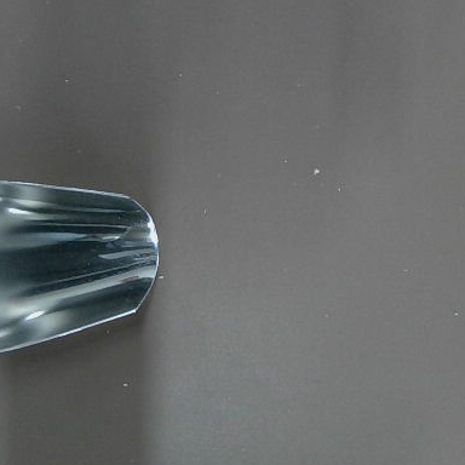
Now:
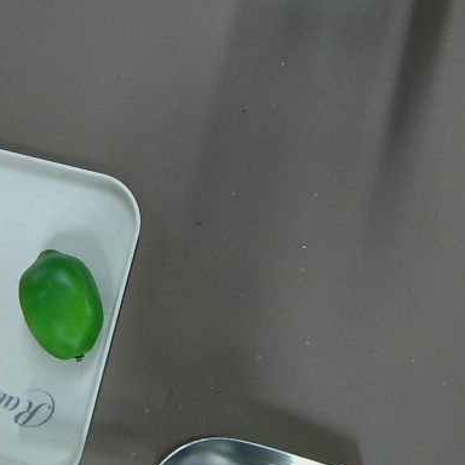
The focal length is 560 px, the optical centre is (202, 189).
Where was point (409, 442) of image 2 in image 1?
[191, 159]
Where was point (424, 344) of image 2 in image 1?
[189, 51]
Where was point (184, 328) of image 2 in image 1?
out of view
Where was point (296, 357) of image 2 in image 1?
[57, 97]
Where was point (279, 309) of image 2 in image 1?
[29, 48]
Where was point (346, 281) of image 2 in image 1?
[95, 1]
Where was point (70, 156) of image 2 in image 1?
out of view
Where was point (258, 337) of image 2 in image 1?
[13, 84]
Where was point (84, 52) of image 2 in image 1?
out of view
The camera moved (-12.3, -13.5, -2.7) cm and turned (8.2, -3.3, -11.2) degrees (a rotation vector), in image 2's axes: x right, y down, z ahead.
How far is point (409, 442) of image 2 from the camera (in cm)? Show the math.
In image 1: (191, 159)
Lens distortion: small
With the camera's turn undone = (191, 159) rotated by (-8.2, 3.3, 11.2) degrees = (221, 240)
Shift in y = 240 - 442 = -202 px
Pixels from centre = 240 - 189 = 51 px
Depth = (focal length * move down - pixels from centre * move ahead) / shift = (560 * (-13.5) - 51 * (-2.7)) / (-202) = (-7560 - (-137.7)) / (-202) = -7422.3 / (-202) = 36.7 cm
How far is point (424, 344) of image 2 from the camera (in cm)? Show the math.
In image 1: (189, 51)
Lens distortion: small
With the camera's turn undone = (189, 51) rotated by (-8.2, 3.3, 11.2) degrees = (240, 136)
Shift in y = 136 - 344 = -208 px
Pixels from centre = 136 - 189 = -53 px
Depth = (focal length * move down - pixels from centre * move ahead) / shift = (560 * (-13.5) - (-53) * (-2.7)) / (-208) = (-7560 - 143.1) / (-208) = -7703.1 / (-208) = 37.0 cm
